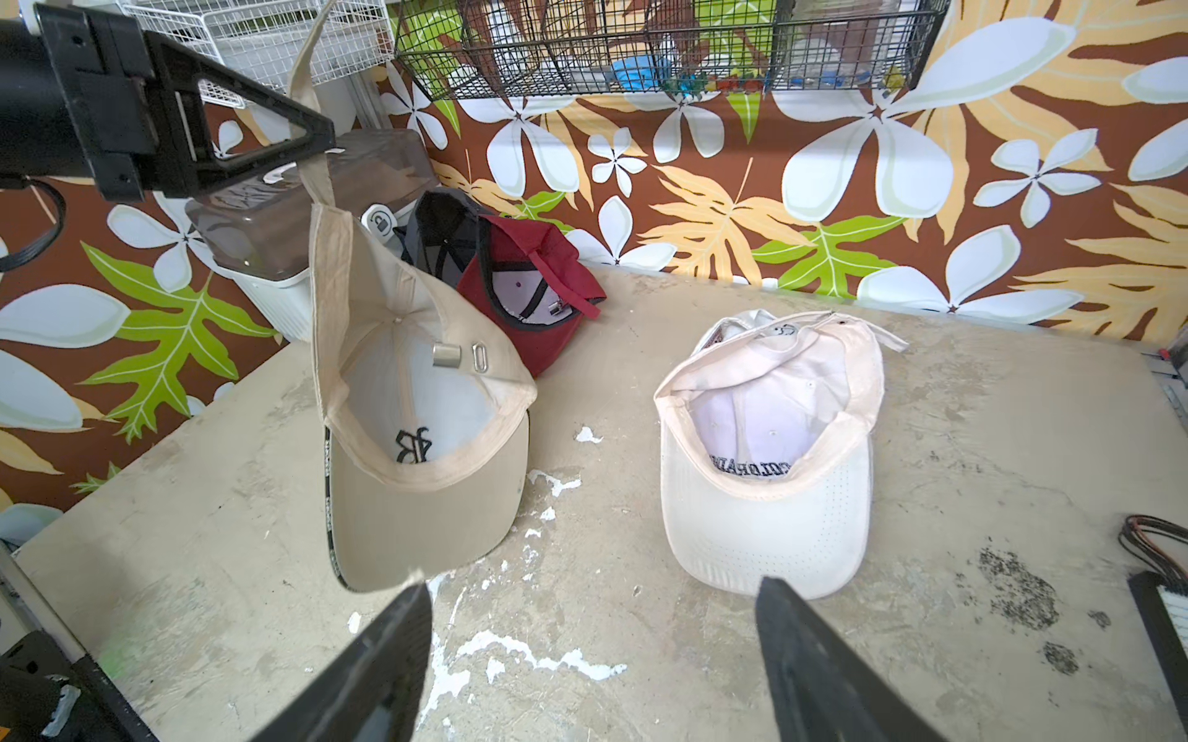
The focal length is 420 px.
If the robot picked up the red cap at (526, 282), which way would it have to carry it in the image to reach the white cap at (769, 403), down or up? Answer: down
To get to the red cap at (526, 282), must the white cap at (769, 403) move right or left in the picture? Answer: left
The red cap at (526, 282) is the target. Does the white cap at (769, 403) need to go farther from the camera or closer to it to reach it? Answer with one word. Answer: farther
